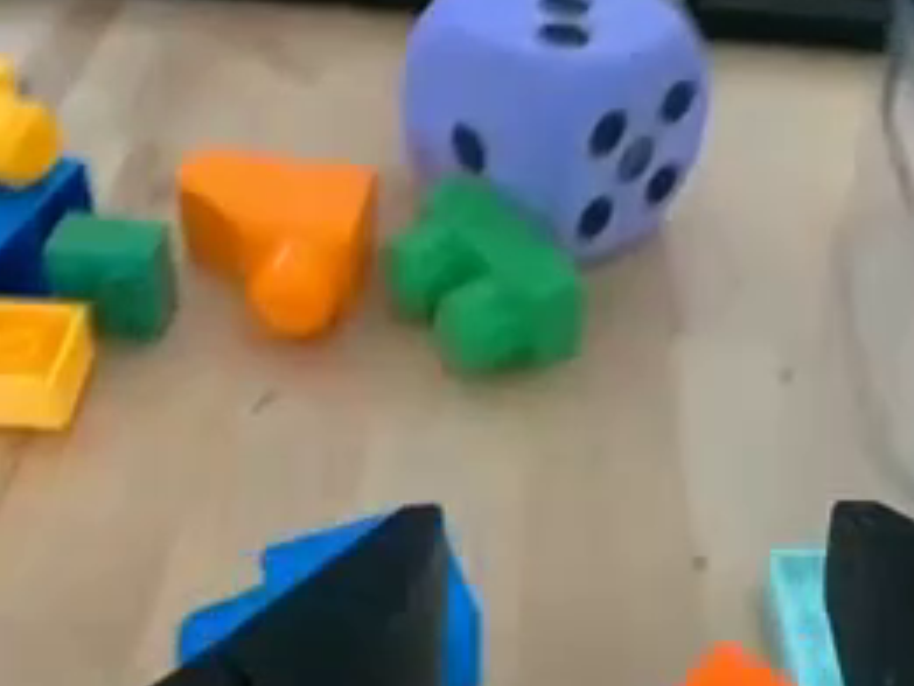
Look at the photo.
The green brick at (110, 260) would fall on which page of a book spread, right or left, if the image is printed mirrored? right
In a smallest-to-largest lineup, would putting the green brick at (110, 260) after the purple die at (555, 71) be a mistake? yes
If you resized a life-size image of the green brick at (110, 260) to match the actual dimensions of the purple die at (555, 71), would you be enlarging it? yes
